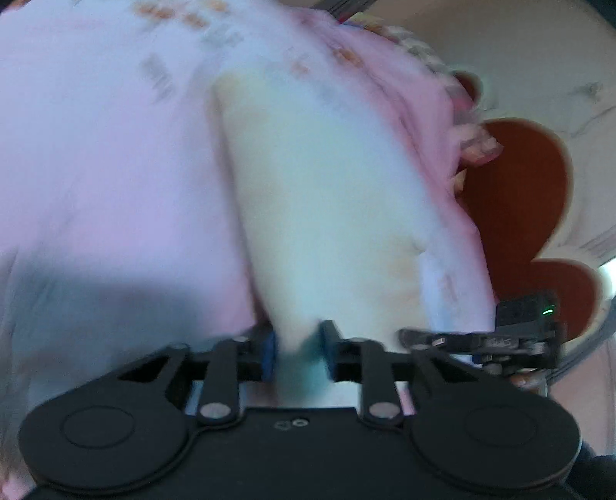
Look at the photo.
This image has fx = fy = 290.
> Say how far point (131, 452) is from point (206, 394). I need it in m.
Somewhere around 0.027 m.
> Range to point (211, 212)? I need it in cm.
Around 13.9 cm.
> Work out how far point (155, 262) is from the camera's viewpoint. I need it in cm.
Point (155, 262) sits about 10.6 cm away.
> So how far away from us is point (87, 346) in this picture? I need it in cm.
It's roughly 7.4 cm from the lens.
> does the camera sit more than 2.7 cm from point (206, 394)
Yes.
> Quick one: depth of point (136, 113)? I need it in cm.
Looks like 12.6 cm.
